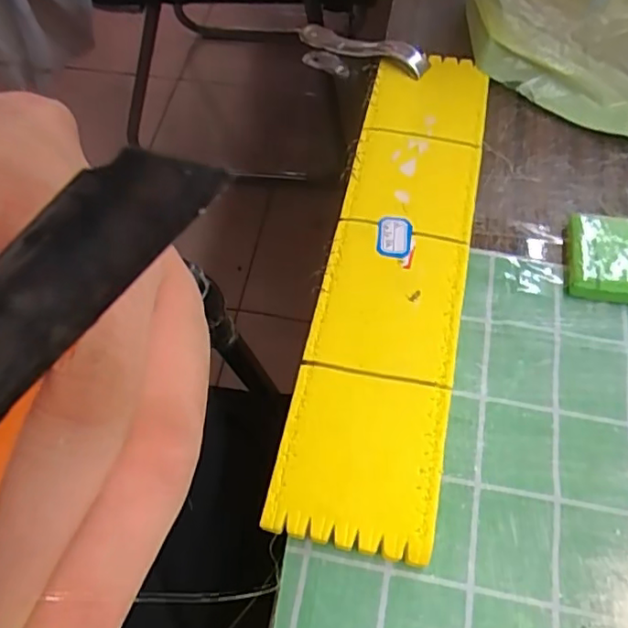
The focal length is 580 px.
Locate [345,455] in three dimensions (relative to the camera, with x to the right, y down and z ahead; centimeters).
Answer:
(1.6, 7.0, 28.9)

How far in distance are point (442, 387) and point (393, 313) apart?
0.167ft

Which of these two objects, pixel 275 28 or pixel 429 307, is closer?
pixel 429 307

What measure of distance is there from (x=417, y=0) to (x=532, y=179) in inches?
8.86

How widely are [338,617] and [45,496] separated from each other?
23.2 centimetres

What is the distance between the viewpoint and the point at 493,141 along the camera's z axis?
408mm

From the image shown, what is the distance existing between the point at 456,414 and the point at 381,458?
0.05 metres

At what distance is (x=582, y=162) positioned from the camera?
1.306 feet

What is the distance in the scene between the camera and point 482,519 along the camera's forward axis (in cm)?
28.5

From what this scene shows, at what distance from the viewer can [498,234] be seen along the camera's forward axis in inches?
14.59

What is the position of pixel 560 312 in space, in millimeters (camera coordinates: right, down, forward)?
(143, -1, 340)

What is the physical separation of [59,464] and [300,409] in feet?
0.77

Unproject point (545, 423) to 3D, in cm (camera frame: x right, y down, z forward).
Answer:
(12.2, 5.8, 30.8)

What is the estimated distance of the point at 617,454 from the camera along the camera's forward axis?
0.30 metres

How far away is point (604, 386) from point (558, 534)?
0.09 metres

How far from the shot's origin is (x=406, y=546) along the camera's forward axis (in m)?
0.27

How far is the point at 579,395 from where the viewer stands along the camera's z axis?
316 mm

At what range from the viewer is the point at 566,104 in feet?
1.35

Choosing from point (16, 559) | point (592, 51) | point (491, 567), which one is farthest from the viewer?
point (592, 51)

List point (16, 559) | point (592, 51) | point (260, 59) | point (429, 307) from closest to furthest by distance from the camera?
point (16, 559)
point (429, 307)
point (592, 51)
point (260, 59)

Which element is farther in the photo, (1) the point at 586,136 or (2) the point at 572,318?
(1) the point at 586,136

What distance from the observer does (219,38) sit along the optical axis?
4.989 ft

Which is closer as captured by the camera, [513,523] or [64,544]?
[64,544]
